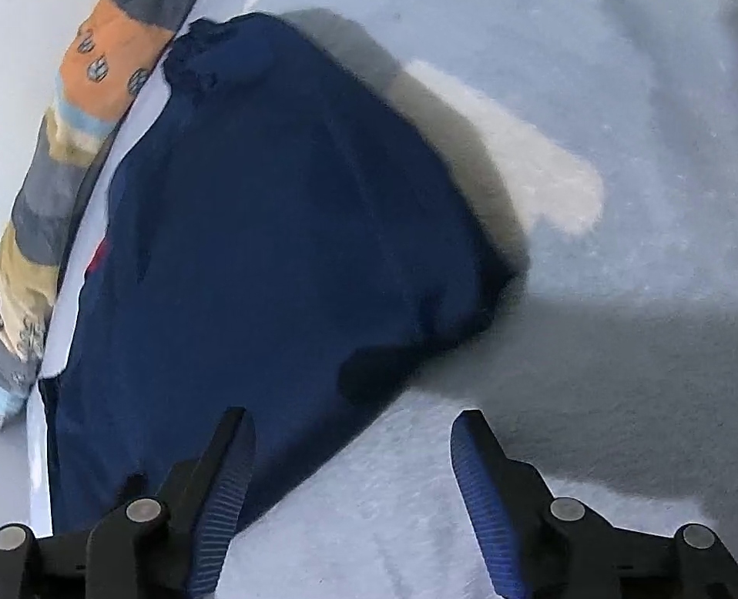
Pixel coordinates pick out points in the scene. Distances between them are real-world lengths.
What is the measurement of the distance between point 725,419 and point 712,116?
7.2 centimetres

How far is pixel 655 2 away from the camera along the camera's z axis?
0.100 m

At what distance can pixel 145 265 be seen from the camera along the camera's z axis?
282 millimetres

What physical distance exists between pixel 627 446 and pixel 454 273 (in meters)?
0.066

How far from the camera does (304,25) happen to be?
24.6 centimetres

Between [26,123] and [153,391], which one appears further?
[26,123]

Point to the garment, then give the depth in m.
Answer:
(275,231), 0.189 m

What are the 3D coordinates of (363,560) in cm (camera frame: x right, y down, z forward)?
(-0.1, 8.9, 14.6)

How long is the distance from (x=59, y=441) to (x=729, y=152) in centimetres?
58.9

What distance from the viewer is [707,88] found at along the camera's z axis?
0.295 feet

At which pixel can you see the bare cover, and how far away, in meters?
(606,308), 0.106 meters

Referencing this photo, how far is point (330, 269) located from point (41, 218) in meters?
0.710

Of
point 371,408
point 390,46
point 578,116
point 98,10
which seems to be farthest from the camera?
point 98,10

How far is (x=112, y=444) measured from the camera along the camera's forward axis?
1.016ft

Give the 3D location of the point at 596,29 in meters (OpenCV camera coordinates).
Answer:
(0.070, -0.080, 0.114)

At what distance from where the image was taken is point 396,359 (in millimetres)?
143

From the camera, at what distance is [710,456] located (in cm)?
8.0

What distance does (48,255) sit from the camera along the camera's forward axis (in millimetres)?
684

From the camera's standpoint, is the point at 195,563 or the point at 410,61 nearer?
the point at 195,563
